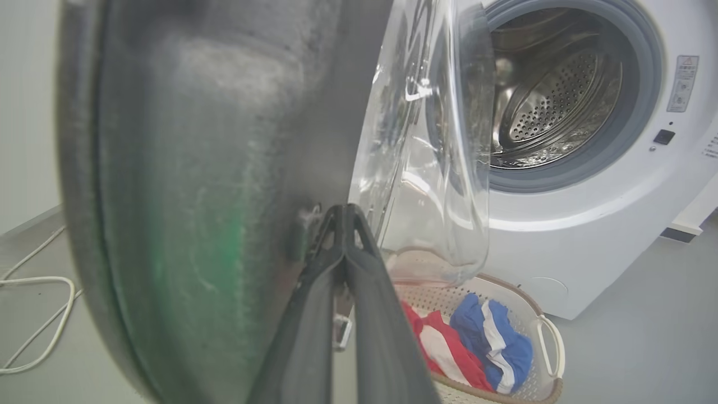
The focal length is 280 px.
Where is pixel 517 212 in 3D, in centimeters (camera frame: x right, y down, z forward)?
(32.6, 3.6, 55.5)

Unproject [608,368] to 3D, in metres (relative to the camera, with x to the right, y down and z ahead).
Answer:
(0.570, 0.394, 0.586)

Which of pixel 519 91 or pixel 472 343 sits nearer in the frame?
pixel 472 343

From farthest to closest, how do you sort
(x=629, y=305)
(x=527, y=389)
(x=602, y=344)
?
(x=629, y=305), (x=602, y=344), (x=527, y=389)

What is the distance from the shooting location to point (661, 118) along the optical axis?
15.84 inches

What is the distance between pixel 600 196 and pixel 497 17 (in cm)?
36.9

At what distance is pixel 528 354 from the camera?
1.528 ft

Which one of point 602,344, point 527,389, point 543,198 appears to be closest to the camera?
point 527,389

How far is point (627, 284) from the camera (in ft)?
2.643

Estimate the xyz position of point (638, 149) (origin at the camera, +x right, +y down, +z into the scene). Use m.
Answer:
(0.468, -0.076, 0.435)

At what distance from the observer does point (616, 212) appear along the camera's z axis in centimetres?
47.8

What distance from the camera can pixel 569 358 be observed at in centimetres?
59.6

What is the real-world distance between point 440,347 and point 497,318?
0.129 meters

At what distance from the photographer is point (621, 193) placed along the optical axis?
47.5 cm

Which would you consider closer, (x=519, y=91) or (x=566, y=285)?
(x=566, y=285)

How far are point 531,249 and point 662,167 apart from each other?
0.258 metres

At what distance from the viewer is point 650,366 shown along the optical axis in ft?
1.959

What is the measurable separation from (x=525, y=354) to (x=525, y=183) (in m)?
0.308

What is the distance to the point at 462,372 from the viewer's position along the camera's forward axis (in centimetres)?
44.5

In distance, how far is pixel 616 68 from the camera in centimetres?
41.6

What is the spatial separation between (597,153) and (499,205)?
185 millimetres

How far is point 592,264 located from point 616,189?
16.9 centimetres
